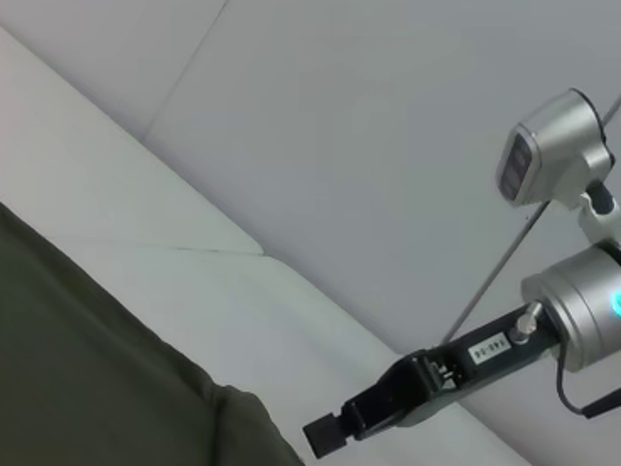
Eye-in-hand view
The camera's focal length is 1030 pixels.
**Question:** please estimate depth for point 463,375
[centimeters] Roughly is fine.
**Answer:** 55

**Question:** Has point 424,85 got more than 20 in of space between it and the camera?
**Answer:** yep

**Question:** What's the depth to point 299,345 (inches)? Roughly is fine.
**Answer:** 31

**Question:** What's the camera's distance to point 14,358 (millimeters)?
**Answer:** 492

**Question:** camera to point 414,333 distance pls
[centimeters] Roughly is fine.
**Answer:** 92

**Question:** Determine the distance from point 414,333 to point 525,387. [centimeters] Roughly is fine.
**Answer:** 11

